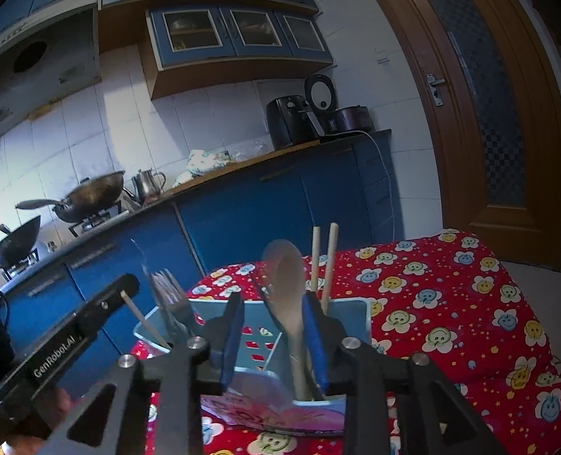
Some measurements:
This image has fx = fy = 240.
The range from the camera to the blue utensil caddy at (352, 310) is 14.9 centimetres.
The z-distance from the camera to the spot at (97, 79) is 73.8 centimetres.
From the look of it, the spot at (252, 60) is 96.3 centimetres from the camera.
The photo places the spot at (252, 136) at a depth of 131.6 centimetres.
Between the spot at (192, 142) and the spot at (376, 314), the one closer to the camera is the spot at (376, 314).
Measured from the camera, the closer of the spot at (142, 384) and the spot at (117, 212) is the spot at (142, 384).
